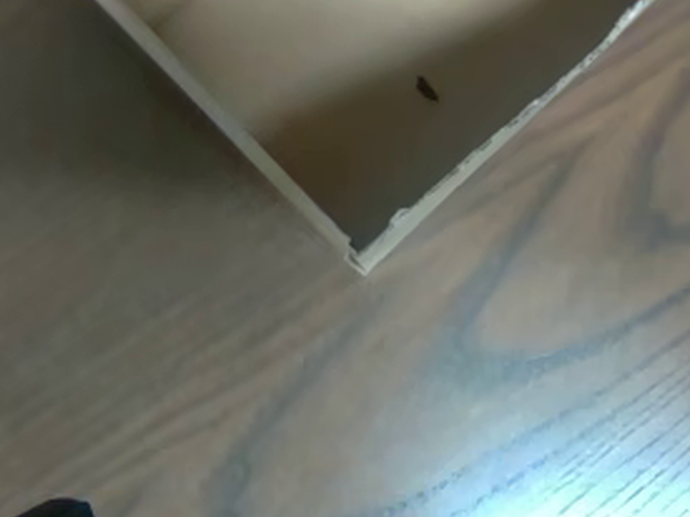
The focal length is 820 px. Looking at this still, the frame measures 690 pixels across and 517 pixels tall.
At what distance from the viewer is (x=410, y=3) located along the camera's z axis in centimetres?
33.4

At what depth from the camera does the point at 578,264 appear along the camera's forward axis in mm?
322

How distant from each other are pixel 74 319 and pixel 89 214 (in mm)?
42

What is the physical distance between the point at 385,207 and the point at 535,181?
62mm

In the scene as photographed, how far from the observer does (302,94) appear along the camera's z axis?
1.100 feet

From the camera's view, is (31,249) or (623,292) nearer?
(623,292)

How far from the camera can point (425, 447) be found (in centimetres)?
32.2

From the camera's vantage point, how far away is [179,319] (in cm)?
33.3

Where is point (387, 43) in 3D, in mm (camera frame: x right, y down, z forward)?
(18, -88, 334)

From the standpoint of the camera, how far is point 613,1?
1.075 ft

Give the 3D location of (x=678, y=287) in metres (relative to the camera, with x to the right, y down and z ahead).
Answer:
(0.137, 0.012, 0.318)

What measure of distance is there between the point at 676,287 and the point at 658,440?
6.3 centimetres

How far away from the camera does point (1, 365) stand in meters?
0.338

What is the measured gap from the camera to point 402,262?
32.7 centimetres

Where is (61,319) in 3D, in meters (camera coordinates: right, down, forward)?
(-0.109, 0.024, 0.337)

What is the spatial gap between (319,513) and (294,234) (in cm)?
11.0

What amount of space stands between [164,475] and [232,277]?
0.081 meters

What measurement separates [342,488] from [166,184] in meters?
0.139

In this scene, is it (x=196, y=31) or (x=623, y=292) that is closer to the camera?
(x=623, y=292)

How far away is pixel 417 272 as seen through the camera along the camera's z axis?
327 millimetres
